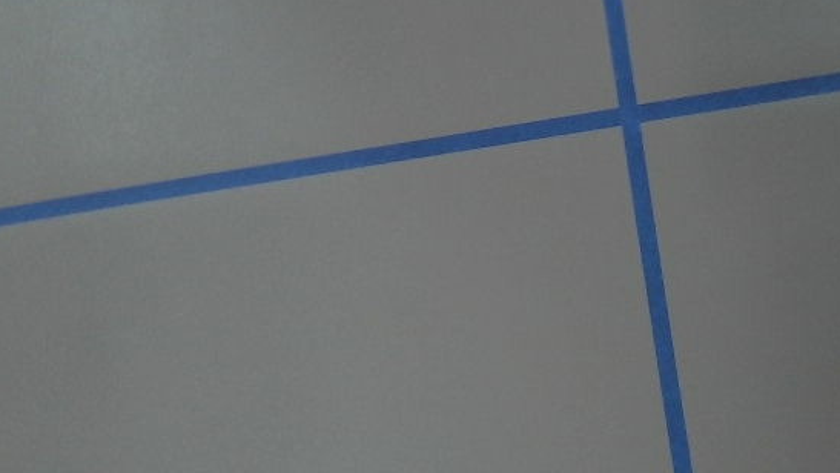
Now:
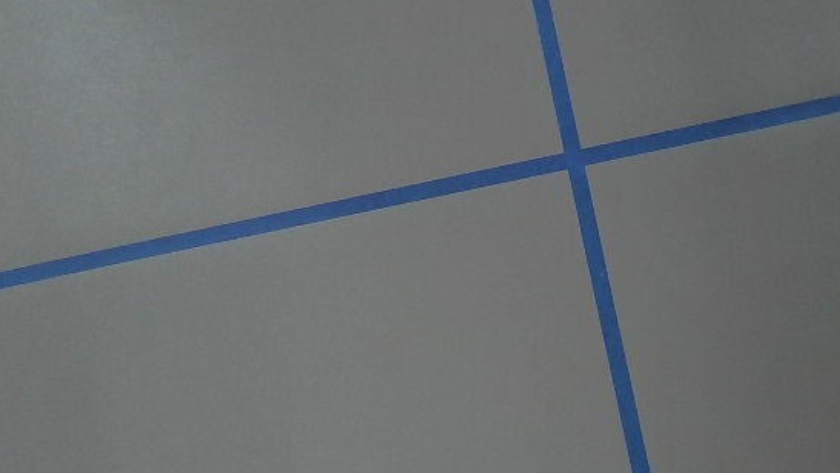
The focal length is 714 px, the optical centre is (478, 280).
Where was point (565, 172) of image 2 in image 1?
[619, 129]
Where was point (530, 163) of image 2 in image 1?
[581, 117]
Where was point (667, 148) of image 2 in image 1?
[729, 108]
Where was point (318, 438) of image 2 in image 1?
[342, 397]
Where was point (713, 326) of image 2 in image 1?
[766, 301]
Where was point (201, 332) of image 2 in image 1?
[223, 280]
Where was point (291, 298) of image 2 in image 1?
[319, 249]
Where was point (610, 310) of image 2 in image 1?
[658, 279]
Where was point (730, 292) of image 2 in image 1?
[786, 266]
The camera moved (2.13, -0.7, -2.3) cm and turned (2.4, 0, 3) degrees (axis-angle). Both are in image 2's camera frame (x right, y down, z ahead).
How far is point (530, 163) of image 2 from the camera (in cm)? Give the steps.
Same point in image 1: (581, 117)
Lens distortion: small
Without the rotation = (581, 117) rotated by (-2.4, 0, -3) degrees = (572, 143)
Disparity in x = 572 − 530 = 42 px
Pixels from centre = 572 − 478 = 94 px
Depth = (focal length × move right − pixels from centre × move ahead) / disparity = (714 × 2.13 − 94 × (-2.3)) / 42 = (1520.82 − (-216.2)) / 42 = 1737.02 / 42 = 41.4 cm
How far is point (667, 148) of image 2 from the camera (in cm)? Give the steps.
Same point in image 1: (729, 108)
Lens distortion: small
Without the rotation = (729, 108) rotated by (-2.4, 0, -3) degrees = (718, 127)
Disparity in x = 718 − 667 = 51 px
Pixels from centre = 718 − 478 = 240 px
Depth = (focal length × move right − pixels from centre × move ahead) / disparity = (714 × 2.13 − 240 × (-2.3)) / 51 = (1520.82 − (-552)) / 51 = 2072.82 / 51 = 40.6 cm
